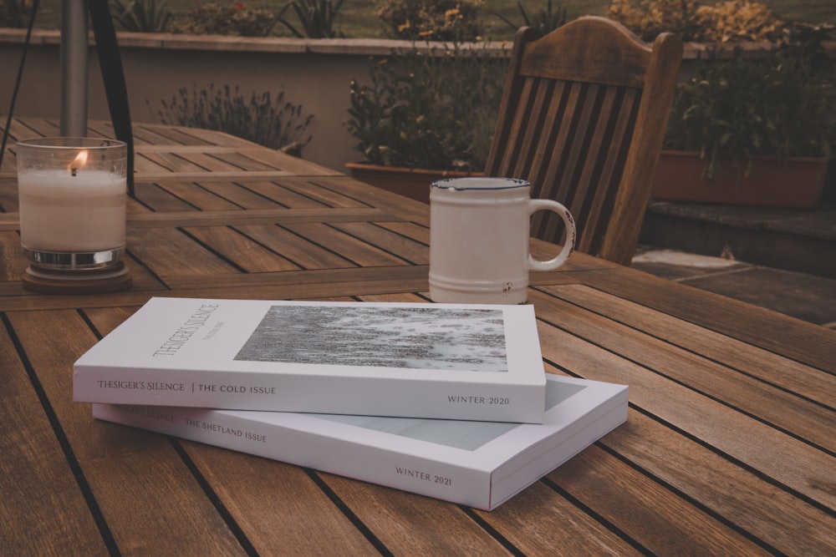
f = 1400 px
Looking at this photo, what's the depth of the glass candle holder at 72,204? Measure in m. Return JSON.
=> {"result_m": 1.004}
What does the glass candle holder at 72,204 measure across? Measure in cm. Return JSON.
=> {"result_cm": 7.7}
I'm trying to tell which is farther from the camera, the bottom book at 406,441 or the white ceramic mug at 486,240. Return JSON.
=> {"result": "white ceramic mug"}
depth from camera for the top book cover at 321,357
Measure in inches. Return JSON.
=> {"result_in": 31.3}
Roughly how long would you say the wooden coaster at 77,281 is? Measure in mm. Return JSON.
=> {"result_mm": 83}
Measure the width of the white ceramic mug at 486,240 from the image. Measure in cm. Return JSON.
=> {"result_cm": 9.9}
